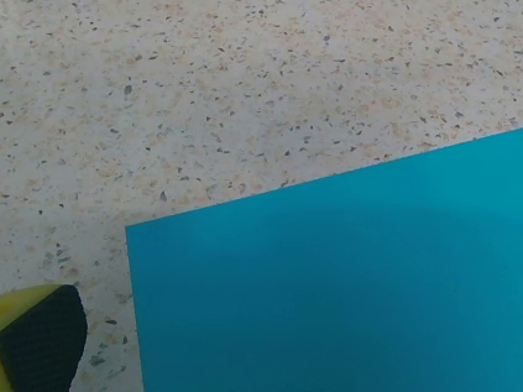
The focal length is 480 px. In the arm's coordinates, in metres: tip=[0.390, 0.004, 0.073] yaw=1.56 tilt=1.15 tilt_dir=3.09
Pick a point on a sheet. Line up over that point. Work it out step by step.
Sheet: at (405, 298)
Going straight down, the gripper lands at: (297, 384)
Gap right in the image ≈ 0.035 m
Gap up in the image ≈ 0.026 m
Image right, in the arm's axes = (cos(yaw), sin(yaw)) = (cos(1.56), sin(1.56)) = (0.011, 1.000)
Image up, in the arm's axes = (-sin(yaw), cos(yaw)) = (-1.000, 0.011)
Move = gap right × image right + gap up × image up = 0.035 × (0.011, 1.000) + 0.026 × (-1.000, 0.011) = (-0.026, 0.035) m
Goal = tip + move = (0.390, 0.004) + (-0.026, 0.035) = (0.364, 0.039) m
Distance to move = √((-0.026)² + 0.035²) = 0.044 m
Lined up to begin with (within 0.02 m)? 0.044 ≥ 0.02, so no
